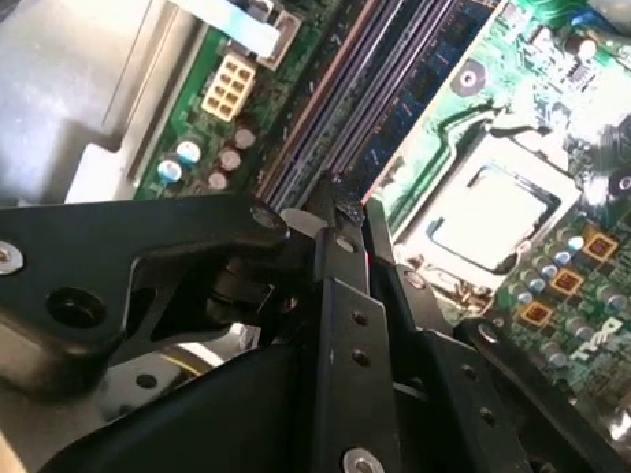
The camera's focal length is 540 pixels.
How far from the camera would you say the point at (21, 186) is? 212 millimeters.
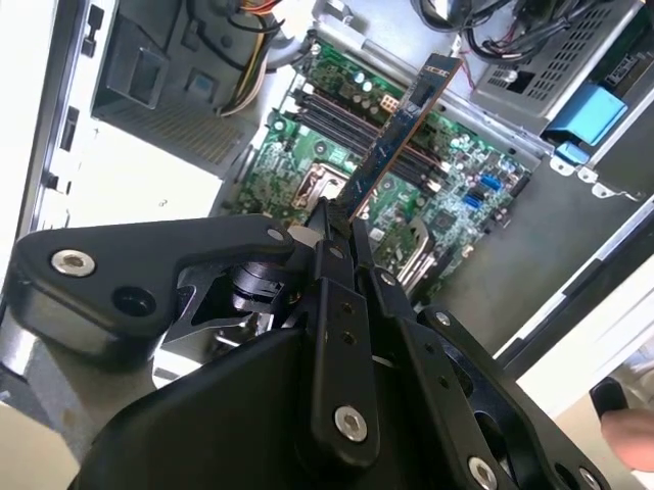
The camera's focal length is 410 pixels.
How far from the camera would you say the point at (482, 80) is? 360 millimeters.
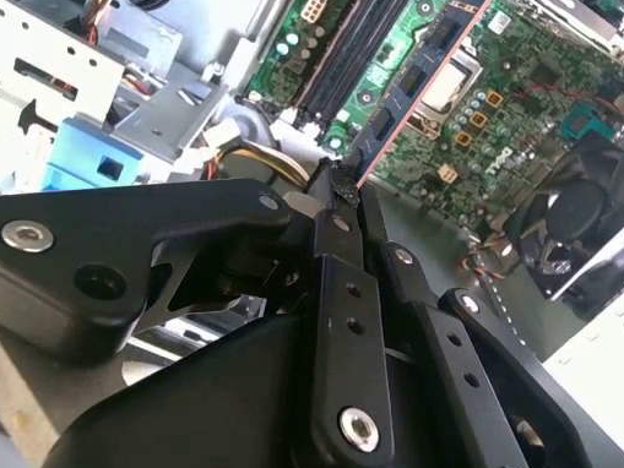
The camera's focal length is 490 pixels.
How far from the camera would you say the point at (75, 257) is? 71 millimeters.
